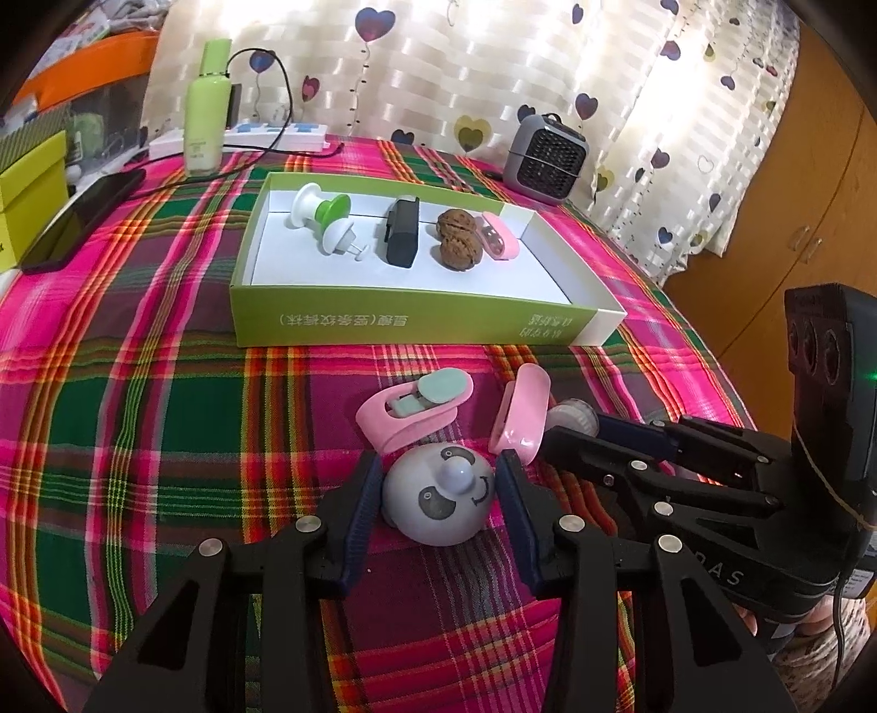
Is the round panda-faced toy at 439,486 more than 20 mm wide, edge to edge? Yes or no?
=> yes
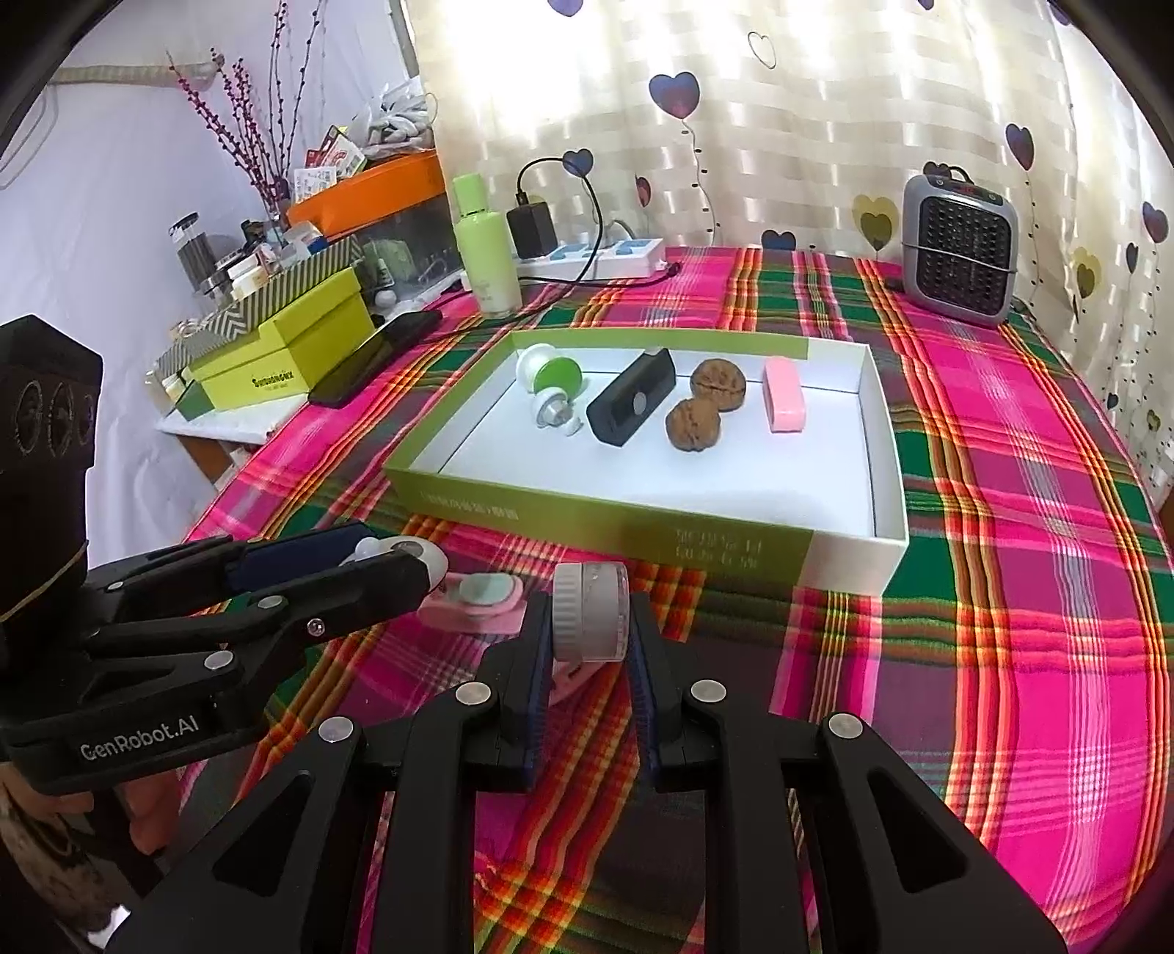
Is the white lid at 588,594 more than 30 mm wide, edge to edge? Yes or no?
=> no
